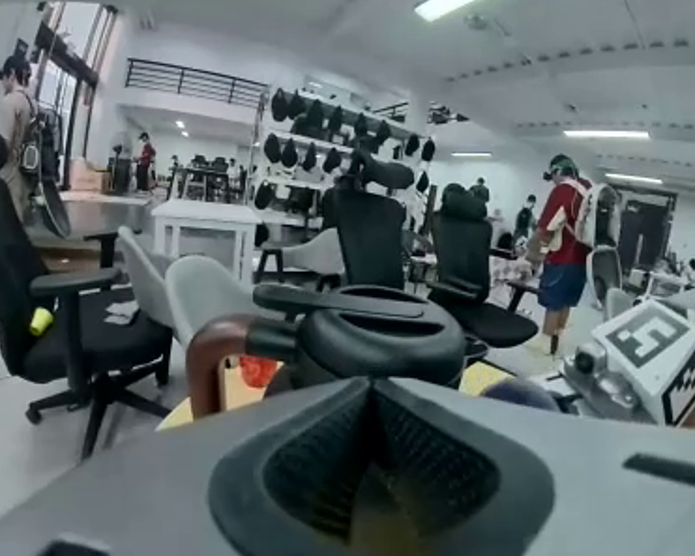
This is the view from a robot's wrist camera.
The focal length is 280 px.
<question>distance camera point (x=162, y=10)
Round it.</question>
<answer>Roughly 216 cm.</answer>
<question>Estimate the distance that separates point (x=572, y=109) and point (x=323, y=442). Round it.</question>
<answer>527 cm or so.</answer>
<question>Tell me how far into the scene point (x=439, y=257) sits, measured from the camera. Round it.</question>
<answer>About 168 cm.</answer>
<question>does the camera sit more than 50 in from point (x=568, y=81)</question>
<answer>Yes</answer>
